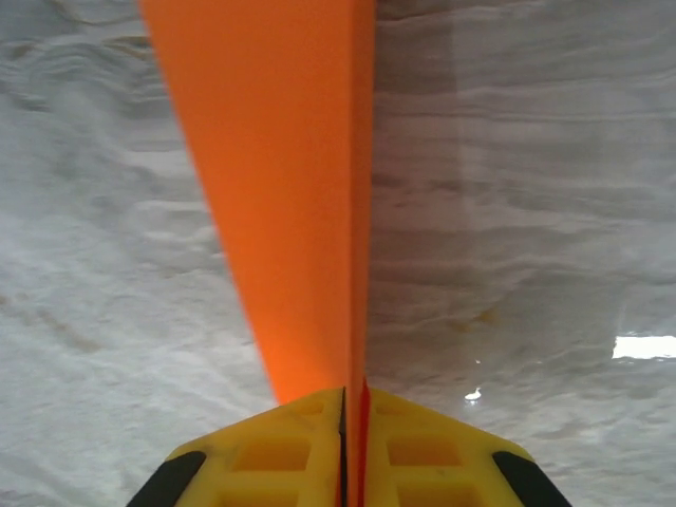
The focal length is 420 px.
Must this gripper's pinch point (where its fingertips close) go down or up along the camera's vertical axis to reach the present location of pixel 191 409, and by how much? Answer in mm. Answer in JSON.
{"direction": "down", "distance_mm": 22}

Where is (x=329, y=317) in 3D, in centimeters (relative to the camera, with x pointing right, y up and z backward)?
(-0.4, -1.9, -12.3)

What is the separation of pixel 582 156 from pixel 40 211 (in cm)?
17.7

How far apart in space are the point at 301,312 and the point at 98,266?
8.2 cm

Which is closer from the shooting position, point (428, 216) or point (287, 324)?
point (428, 216)

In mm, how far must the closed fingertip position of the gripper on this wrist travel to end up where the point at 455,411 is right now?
36

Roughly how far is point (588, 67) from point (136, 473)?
0.702ft

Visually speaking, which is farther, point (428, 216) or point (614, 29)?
point (428, 216)

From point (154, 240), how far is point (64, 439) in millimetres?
126

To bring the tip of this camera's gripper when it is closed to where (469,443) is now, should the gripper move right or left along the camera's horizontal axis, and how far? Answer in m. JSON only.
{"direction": "right", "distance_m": 0.019}

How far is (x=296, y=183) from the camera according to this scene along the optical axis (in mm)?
114

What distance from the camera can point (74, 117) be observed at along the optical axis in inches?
5.32

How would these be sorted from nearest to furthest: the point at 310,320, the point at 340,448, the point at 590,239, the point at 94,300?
the point at 340,448 → the point at 590,239 → the point at 310,320 → the point at 94,300

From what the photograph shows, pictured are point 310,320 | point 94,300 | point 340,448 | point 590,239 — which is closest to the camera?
point 340,448

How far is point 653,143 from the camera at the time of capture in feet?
0.265

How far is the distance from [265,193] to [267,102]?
0.081 feet

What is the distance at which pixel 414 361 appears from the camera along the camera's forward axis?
0.113 meters

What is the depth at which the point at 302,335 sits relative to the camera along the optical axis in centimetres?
12.7

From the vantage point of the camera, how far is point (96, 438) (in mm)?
181

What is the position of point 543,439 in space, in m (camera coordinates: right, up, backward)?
(0.052, -0.048, -0.106)

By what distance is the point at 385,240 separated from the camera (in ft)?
0.351

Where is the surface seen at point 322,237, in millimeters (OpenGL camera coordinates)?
(-6, 5, -117)

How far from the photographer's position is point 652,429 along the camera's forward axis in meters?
0.095

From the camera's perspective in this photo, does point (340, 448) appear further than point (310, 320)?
No

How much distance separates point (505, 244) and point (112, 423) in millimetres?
173

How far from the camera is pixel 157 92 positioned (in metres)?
0.120

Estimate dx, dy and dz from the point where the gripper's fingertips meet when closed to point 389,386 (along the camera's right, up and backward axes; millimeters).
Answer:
(12, -3, -26)
